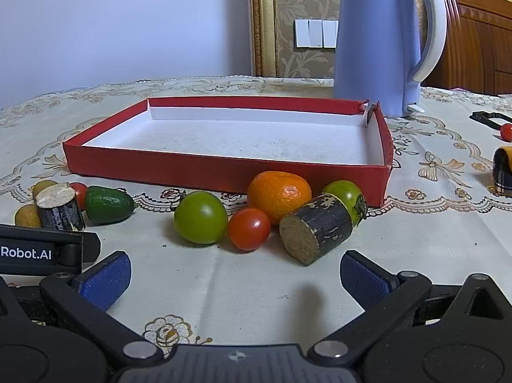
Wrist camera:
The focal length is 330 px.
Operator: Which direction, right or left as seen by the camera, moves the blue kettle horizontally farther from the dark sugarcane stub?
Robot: Right.
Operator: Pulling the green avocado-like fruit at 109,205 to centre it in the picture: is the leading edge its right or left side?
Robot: Right.
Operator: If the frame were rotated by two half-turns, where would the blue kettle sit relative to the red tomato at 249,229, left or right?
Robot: Right.
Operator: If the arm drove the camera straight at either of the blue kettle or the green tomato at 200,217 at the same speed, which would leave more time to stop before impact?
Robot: The blue kettle.
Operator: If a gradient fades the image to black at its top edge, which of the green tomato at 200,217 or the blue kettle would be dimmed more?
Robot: The blue kettle.
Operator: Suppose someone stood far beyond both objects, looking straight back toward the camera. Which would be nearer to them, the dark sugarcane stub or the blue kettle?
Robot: The blue kettle.
